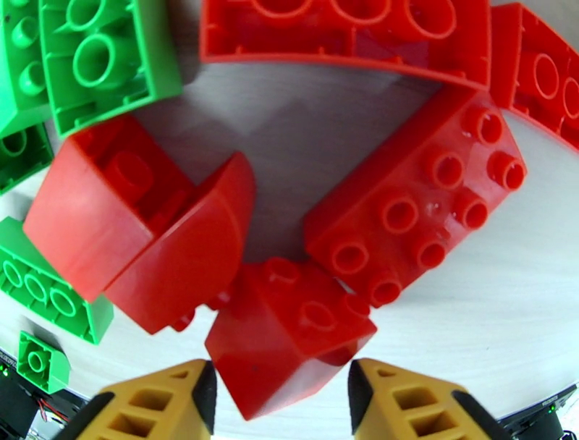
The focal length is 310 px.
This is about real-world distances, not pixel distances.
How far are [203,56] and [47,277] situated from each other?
0.099m

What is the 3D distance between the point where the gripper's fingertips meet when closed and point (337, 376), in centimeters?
5.2

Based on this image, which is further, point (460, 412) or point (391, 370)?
point (391, 370)

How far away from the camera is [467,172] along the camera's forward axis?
66 millimetres

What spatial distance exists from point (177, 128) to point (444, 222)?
3.08 inches

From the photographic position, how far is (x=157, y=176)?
0.076 metres

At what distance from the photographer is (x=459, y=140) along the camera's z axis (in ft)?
0.205

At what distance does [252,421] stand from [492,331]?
147 millimetres

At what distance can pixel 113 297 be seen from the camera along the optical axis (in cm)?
7.0

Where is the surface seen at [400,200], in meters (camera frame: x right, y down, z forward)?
(0.026, -0.006, 0.068)

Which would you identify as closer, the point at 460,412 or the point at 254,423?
the point at 460,412

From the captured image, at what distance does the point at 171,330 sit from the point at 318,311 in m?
0.077

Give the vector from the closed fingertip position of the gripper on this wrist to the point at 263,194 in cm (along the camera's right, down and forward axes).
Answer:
(-0.9, -5.8, 0.0)

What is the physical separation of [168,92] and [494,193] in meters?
0.088

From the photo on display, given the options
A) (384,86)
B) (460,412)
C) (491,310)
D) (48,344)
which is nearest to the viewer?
(460,412)

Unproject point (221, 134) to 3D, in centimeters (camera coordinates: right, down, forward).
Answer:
(-1.9, -2.5, 8.2)

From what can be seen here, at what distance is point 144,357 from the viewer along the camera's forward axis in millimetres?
131

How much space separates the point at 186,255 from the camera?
0.207 ft

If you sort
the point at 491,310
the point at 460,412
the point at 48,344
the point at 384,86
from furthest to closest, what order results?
the point at 48,344 > the point at 491,310 > the point at 384,86 > the point at 460,412

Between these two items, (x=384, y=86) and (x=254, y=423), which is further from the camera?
(x=254, y=423)

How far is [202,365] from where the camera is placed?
83 millimetres

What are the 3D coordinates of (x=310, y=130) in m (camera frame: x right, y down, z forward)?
(0.006, -0.026, 0.081)

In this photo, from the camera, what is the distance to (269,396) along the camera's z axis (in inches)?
2.76

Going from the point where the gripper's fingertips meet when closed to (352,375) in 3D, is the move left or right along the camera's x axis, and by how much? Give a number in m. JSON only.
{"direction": "right", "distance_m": 0.018}

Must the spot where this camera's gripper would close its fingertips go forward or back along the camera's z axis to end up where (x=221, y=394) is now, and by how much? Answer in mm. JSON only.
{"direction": "forward", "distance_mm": 52}

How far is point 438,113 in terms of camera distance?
0.065m
